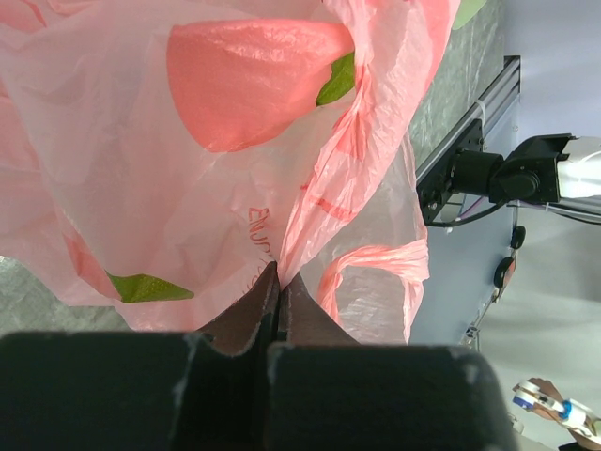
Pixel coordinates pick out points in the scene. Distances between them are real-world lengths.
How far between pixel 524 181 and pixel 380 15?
0.41m

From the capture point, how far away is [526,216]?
0.95 metres

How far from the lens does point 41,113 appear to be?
0.18 meters

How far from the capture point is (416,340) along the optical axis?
2.100ft

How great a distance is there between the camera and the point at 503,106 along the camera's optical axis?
2.154 feet

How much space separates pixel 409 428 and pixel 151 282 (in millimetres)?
183

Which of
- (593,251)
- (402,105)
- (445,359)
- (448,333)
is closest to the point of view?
(445,359)

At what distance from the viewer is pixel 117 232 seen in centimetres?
19.0

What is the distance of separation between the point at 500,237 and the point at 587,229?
231 mm

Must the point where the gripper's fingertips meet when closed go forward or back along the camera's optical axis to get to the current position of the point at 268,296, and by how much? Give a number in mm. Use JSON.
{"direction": "back", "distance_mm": 44}

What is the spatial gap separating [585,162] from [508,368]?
3.162 ft

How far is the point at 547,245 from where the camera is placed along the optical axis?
948mm

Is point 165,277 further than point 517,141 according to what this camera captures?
No

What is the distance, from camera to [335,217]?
0.417 ft

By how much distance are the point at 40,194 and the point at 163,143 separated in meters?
0.07

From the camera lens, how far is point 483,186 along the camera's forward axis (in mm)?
507

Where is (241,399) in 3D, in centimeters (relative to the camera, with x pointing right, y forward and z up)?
(-0.8, 5.3, -2.5)

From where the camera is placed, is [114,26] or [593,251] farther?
[593,251]

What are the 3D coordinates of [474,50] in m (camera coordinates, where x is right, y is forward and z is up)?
(0.254, 0.525, 0.256)

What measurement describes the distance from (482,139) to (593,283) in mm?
617

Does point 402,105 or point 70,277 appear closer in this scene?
point 402,105

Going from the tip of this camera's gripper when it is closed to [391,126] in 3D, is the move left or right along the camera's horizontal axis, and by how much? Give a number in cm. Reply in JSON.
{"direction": "right", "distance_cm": 3.7}

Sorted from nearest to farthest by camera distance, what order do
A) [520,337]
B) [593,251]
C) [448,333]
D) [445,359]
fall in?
[445,359], [448,333], [593,251], [520,337]

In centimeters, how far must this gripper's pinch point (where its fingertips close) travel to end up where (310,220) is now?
3.2

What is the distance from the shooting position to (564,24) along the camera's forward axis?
586 millimetres

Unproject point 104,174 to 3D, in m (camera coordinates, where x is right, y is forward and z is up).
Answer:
(-0.102, 0.191, 0.028)

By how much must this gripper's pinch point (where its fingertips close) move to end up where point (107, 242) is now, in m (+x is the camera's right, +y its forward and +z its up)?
(-0.093, 0.040, 0.010)
